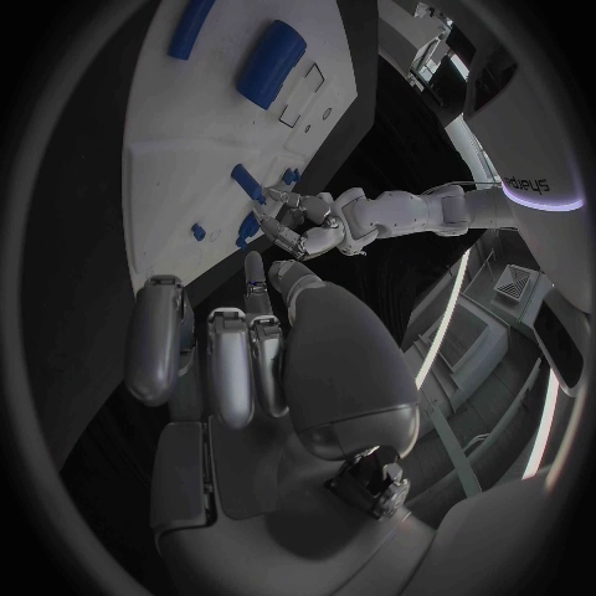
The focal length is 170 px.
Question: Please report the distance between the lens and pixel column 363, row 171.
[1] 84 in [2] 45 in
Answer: 2

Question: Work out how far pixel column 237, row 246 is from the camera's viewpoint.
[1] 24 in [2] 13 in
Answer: 2

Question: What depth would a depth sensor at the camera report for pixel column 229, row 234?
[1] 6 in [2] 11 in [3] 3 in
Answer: 2

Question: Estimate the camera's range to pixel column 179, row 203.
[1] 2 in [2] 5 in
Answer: 2

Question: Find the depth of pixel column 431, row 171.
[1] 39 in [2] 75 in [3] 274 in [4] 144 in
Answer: 1

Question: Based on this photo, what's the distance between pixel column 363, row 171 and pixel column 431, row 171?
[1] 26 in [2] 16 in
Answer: 1

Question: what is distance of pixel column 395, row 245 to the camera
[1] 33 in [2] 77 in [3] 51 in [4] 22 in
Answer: 3

